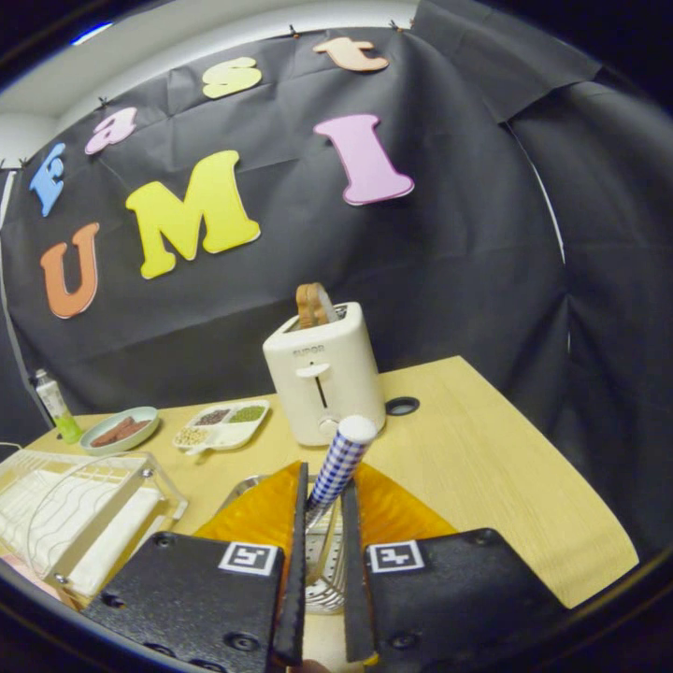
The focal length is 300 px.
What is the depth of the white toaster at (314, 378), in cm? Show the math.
True size ≈ 12.4 cm
Endpoints: (275, 389), (375, 362)
Size in pixels = √((375 - 275)² + (389 - 362)²) = 104 px
Distance = focal length · true size / size in pixels = 300 · 12.4 / 104 = 35.8 cm
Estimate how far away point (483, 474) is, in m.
0.242
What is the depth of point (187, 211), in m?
0.600
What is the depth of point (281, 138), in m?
0.543
